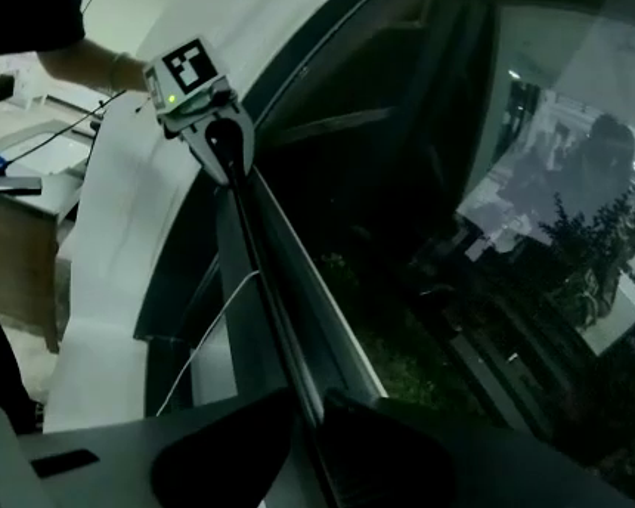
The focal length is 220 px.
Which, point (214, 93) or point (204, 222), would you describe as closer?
point (214, 93)

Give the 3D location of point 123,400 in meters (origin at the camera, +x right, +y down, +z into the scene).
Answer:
(-0.576, 0.422, 0.438)

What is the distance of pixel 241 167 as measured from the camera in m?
0.30

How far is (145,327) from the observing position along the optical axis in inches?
23.63

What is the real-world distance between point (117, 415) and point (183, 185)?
0.67m

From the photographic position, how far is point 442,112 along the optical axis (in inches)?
19.39

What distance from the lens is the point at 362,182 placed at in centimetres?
54.1

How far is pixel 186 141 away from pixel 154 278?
0.45 metres

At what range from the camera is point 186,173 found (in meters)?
0.45

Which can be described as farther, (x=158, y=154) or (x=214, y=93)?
(x=158, y=154)

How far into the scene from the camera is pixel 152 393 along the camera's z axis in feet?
1.64

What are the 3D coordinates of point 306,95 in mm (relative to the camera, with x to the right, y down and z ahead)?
(-17, -296, 376)

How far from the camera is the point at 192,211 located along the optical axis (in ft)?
1.56

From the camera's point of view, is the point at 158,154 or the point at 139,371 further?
the point at 139,371

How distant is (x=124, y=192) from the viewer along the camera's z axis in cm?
40.3

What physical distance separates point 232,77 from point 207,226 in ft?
1.10

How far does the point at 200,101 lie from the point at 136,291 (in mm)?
579

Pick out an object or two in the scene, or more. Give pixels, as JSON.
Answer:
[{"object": "desk", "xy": [15, 203]}]
